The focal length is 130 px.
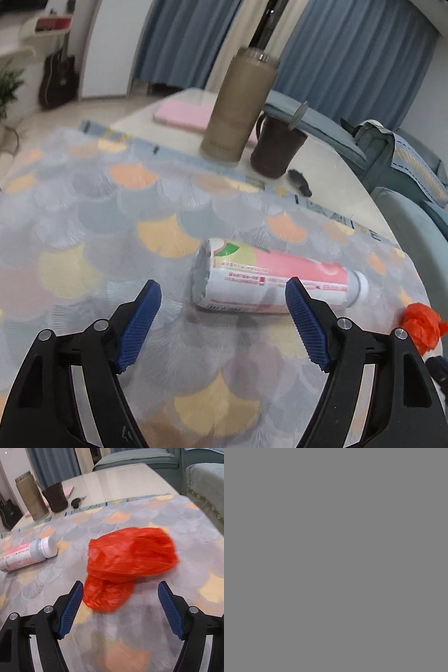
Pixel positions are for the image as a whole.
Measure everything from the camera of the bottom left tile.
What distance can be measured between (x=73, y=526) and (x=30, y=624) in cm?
26.9

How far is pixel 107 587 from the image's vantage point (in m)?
0.157

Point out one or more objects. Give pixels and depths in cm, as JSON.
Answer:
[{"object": "crumpled red plastic bag", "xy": [130, 558], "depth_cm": 13.5}, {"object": "bottle", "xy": [26, 555], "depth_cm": 21.6}]

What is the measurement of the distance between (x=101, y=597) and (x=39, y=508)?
0.407 meters

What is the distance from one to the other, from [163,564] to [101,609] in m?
0.091

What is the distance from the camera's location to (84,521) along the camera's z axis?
30.2 cm

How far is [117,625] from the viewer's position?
139 millimetres

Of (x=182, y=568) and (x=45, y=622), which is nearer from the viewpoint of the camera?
(x=45, y=622)

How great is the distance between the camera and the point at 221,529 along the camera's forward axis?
1.548 ft

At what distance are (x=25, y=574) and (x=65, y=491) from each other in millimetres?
486

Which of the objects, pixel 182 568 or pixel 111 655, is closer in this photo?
pixel 111 655

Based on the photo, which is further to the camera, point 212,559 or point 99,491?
point 99,491

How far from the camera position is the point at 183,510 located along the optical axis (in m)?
0.240

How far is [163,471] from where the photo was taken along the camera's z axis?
832mm

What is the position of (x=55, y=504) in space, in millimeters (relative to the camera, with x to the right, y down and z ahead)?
(-196, -182, 385)

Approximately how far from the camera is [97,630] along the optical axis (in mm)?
139

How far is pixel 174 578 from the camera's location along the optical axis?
157 mm

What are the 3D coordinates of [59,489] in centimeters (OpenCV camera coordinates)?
(-17.7, -22.4, 35.7)
